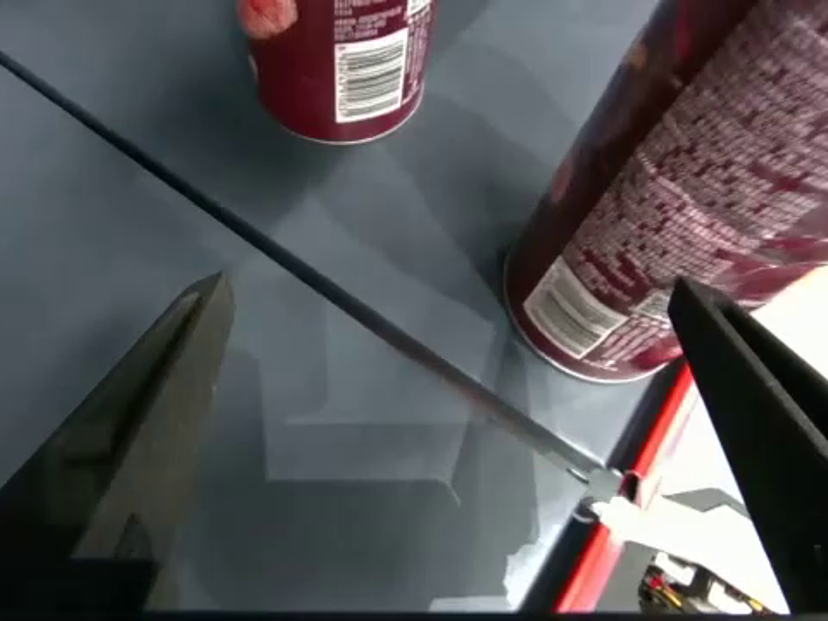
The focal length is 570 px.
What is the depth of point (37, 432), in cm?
16.9
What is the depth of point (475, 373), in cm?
18.8
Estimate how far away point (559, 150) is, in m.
0.23
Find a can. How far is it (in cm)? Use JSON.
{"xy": [338, 50], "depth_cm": 17.4}
